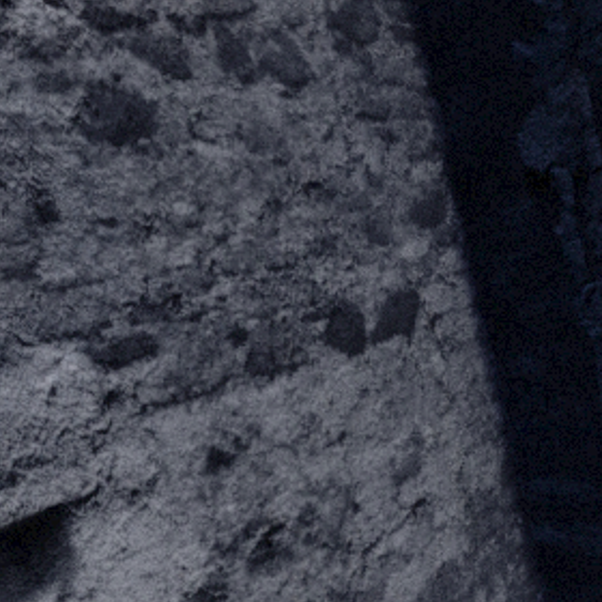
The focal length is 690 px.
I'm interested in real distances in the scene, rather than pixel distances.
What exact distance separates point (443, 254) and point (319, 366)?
717mm

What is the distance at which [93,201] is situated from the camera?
168 cm

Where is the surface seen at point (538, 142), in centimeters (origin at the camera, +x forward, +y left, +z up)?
(225, -81, 53)

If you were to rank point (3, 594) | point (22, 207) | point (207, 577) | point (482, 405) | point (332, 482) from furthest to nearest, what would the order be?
point (482, 405) > point (332, 482) > point (207, 577) > point (22, 207) > point (3, 594)

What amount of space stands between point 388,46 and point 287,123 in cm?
59

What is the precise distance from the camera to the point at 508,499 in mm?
2528

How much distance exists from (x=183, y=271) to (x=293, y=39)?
2.73 ft

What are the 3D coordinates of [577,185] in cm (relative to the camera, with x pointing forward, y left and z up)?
(218, -91, 38)

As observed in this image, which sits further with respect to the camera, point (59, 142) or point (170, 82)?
point (170, 82)

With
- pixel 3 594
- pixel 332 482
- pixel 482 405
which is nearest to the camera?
pixel 3 594

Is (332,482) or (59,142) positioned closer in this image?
(59,142)

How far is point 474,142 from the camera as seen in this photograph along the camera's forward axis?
2450 mm

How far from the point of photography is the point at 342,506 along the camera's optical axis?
6.66 feet

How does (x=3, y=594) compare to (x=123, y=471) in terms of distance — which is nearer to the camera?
(x=3, y=594)

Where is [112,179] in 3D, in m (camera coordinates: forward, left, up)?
(1.71, 0.44, 0.29)

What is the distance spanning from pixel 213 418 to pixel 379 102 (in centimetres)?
121

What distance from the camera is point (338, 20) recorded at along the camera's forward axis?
7.37 ft

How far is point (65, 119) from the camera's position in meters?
1.66

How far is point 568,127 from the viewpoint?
2161 mm

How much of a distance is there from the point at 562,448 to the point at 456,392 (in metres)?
0.45

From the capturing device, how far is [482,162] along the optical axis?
2438mm

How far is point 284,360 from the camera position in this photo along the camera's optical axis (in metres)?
1.96

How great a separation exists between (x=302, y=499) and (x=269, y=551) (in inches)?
6.5
